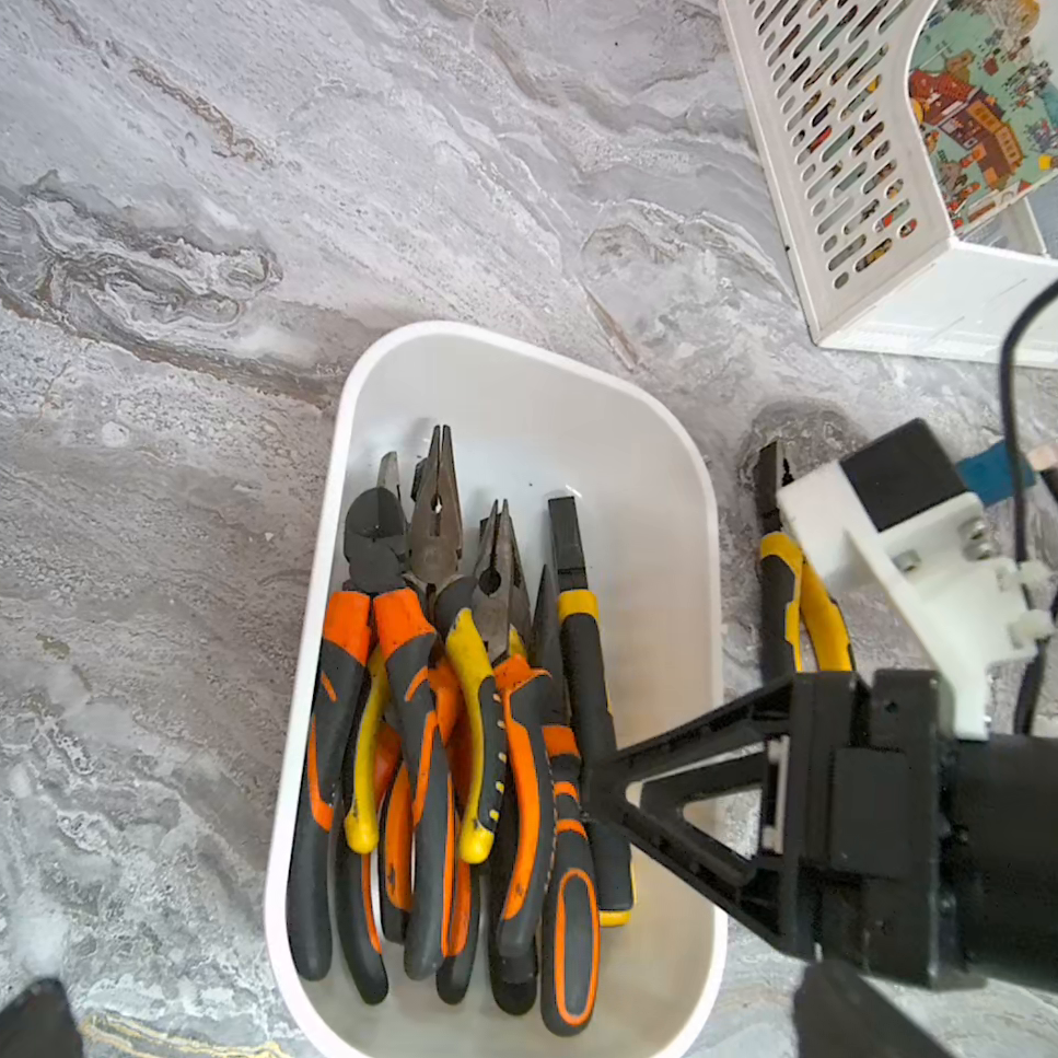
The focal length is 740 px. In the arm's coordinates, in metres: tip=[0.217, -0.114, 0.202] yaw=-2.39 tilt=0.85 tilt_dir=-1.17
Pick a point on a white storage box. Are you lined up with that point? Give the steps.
White storage box: pixel (555, 426)
Spot straight below the gripper: (282, 914)
Error right in the picture ≈ 0.108 m
Error up in the picture ≈ 0.173 m
Picture right, in the arm's axes = (cos(yaw), sin(yaw)) = (cos(-2.39), sin(-2.39)) = (-0.731, -0.683)
Picture up, in the arm's axes = (-sin(yaw), cos(yaw)) = (0.683, -0.731)
Move = error right * picture right + error up * picture up = 0.108 * (-0.731, -0.683) + 0.173 * (0.683, -0.731) = (0.039, -0.200) m
New position = tip + move = (0.217, -0.114) + (0.039, -0.200) = (0.256, -0.314) m
Length of the move = sqrt(0.039^2 + (-0.200)^2) = 0.204 m
Lined up (within 0.02 m)? 0.204 >= 0.02, so no
